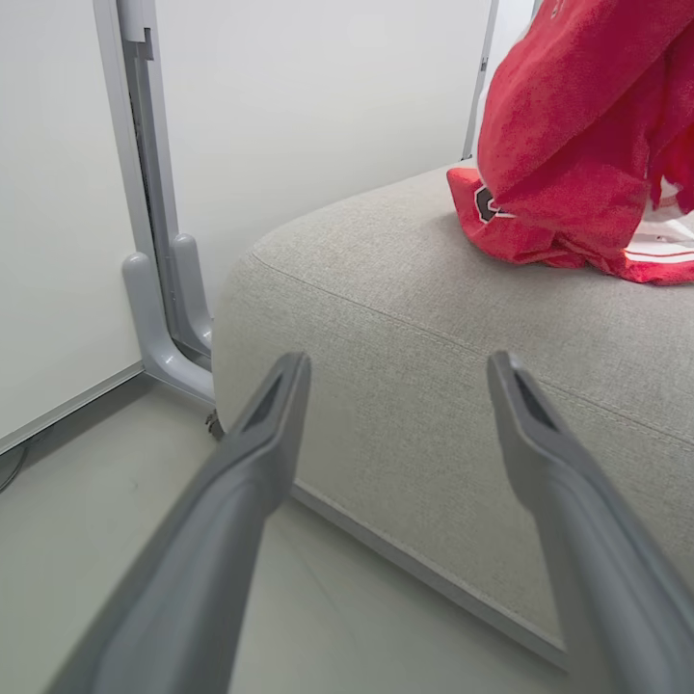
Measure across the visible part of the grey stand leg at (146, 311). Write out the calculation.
True size ≈ 19.5 cm
Endpoints: (123, 266), (189, 395)
Apparent size = √((189 - 123)² + (395 - 266)²) = 145 px
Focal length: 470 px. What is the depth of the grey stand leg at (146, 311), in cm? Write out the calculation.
Depth = focal length × true size / apparent size = 470 × 19.5 / 145 = 63.2 cm
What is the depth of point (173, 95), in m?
0.59
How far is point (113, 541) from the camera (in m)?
0.53
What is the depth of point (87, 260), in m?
0.56
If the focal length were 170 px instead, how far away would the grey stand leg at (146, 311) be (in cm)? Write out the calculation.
Depth = focal length × true size / apparent size = 170 × 19.5 / 145 = 22.9 cm
